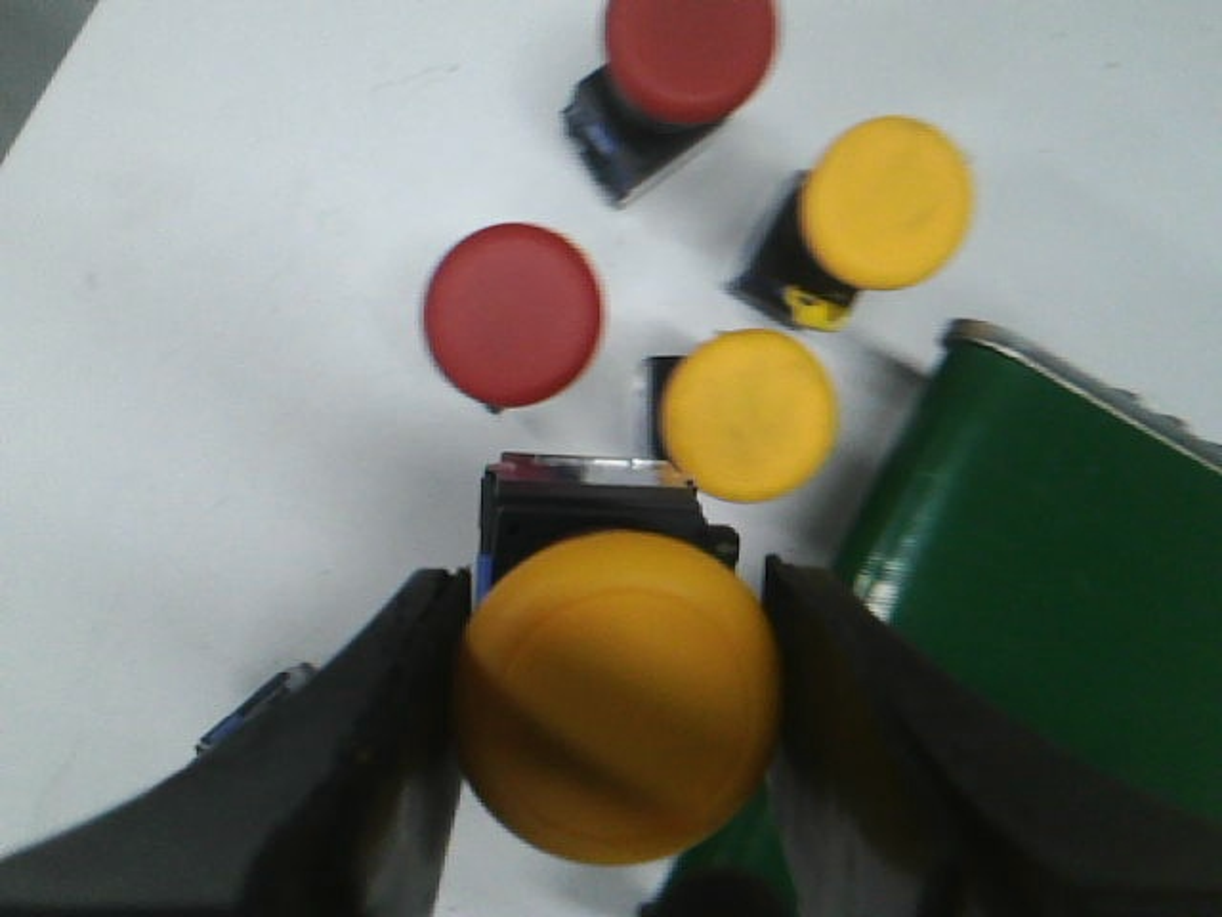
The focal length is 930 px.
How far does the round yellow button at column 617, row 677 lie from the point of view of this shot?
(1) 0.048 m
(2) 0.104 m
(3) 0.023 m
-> 2
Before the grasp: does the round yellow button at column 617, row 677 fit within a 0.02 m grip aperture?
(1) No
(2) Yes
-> 1
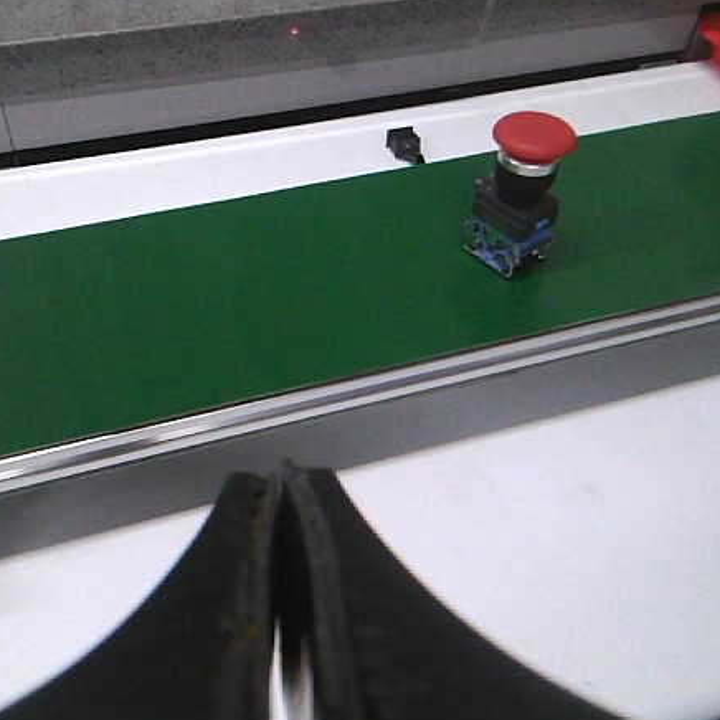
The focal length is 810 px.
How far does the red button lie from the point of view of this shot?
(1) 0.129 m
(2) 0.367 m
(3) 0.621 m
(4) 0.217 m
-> 2
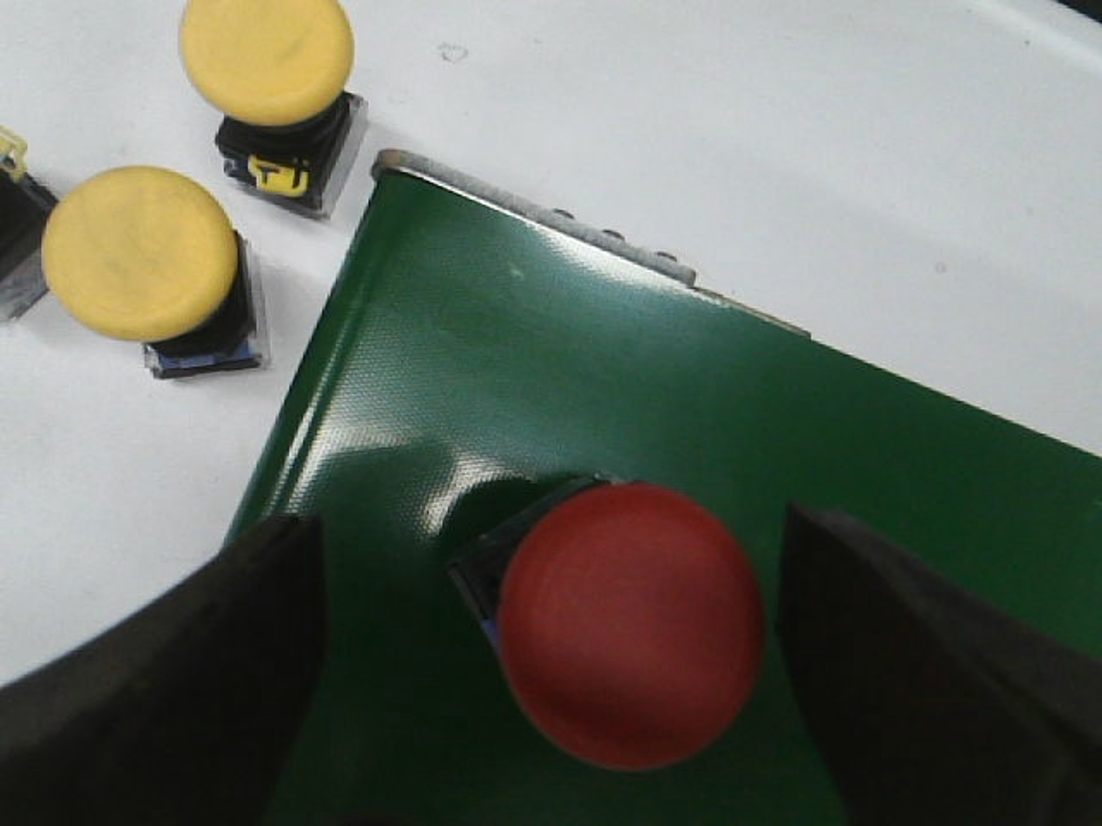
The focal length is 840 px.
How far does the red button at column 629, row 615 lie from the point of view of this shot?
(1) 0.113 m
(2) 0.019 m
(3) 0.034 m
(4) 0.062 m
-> 1
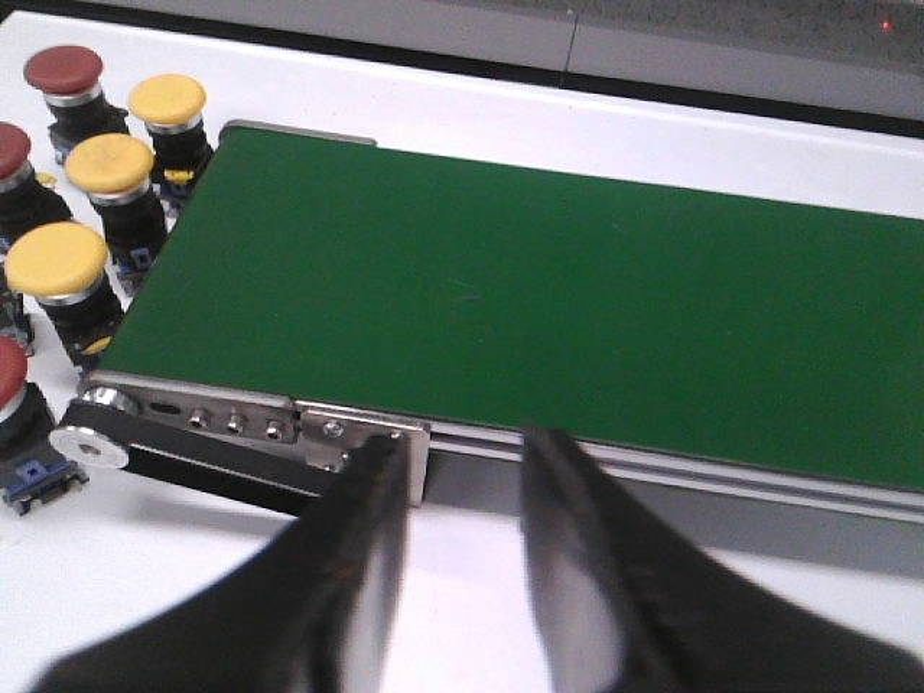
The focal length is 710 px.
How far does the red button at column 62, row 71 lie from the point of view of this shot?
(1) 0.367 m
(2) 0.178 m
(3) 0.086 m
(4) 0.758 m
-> 1
